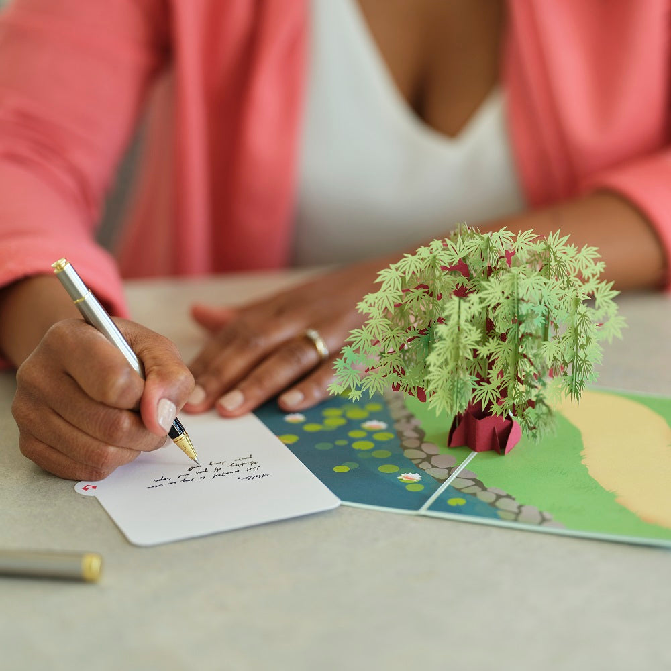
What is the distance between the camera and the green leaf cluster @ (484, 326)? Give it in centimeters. 58.3 cm.
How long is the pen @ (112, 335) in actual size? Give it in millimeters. 124 mm.
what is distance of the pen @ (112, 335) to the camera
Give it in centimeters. 57.6 cm.
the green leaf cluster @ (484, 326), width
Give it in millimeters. 140 mm.
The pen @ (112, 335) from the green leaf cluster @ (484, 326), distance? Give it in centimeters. 18.7 cm.
